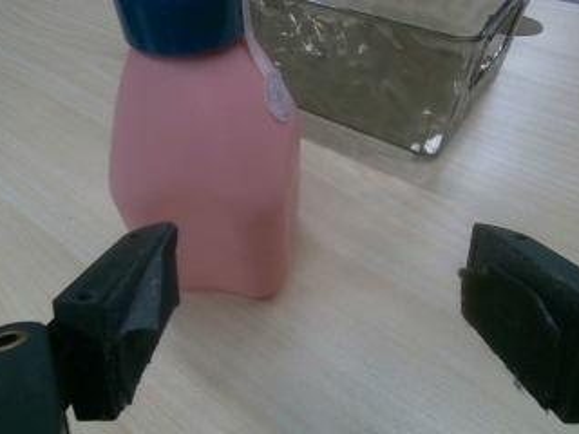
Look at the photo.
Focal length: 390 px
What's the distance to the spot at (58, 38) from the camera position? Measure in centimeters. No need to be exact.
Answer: The depth is 37cm.
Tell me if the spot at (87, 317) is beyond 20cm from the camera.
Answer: no
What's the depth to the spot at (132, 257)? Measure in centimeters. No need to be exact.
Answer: About 8cm from the camera.
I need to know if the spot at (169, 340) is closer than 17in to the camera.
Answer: yes
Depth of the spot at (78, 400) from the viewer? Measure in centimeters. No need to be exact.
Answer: It's 7cm away.
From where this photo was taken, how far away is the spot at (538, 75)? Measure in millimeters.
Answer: Estimated at 315mm.
